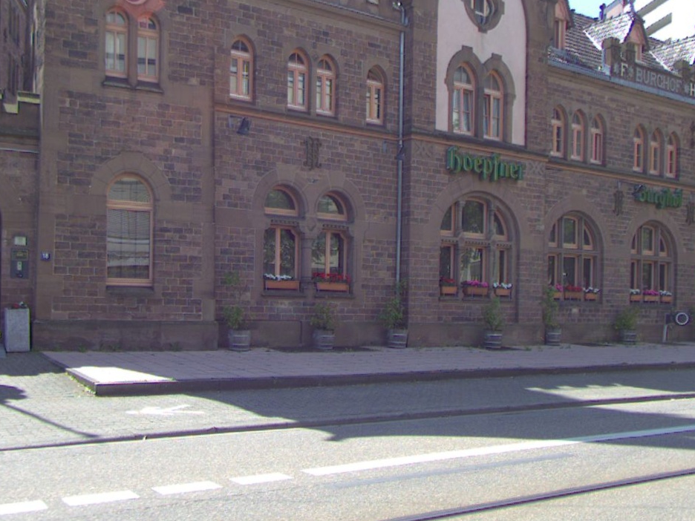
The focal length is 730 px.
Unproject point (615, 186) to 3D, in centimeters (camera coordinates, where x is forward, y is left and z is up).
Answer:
(2464, -844, 224)

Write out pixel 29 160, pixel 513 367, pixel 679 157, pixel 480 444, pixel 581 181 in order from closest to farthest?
1. pixel 480 444
2. pixel 29 160
3. pixel 513 367
4. pixel 581 181
5. pixel 679 157

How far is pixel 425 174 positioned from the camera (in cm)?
1919

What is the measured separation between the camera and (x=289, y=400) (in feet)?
34.9

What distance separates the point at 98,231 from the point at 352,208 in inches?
257

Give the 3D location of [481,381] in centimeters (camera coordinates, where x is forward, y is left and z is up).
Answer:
(1346, -238, -210)

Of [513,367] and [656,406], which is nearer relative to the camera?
[656,406]

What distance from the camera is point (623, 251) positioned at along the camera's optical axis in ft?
81.6

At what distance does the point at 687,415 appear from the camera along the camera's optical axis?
1037cm

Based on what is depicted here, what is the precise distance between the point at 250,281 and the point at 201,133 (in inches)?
131

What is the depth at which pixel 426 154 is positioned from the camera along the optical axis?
19201 millimetres

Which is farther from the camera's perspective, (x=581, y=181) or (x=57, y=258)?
(x=581, y=181)

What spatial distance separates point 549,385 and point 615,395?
1062 mm

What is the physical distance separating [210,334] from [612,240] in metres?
14.7

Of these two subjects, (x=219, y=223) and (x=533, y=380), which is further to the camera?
(x=219, y=223)

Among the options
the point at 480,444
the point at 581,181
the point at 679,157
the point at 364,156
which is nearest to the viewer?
the point at 480,444

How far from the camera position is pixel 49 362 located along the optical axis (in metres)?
11.6

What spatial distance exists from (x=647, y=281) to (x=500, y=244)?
762cm

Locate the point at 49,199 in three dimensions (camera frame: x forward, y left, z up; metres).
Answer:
(13.65, 5.77, 1.15)

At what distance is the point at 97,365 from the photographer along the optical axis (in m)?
11.2

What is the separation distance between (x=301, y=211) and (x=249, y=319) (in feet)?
9.08

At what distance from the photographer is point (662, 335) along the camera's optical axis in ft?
82.1

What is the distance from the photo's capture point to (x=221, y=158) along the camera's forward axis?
52.7 feet
